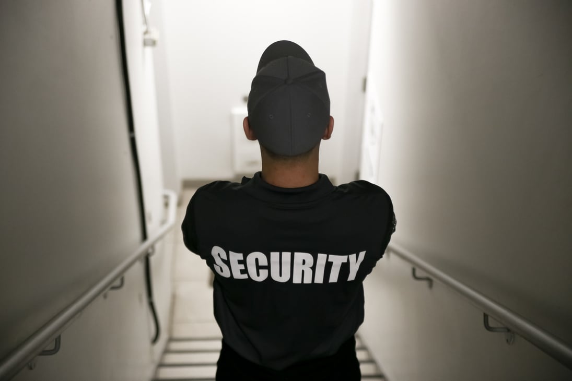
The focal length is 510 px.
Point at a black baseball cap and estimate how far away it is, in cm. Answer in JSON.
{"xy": [288, 100], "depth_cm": 108.4}
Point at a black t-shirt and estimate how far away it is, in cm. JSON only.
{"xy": [288, 261], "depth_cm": 114.5}
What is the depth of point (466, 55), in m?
1.37
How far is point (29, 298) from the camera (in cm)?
115.1
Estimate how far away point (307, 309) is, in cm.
121.2
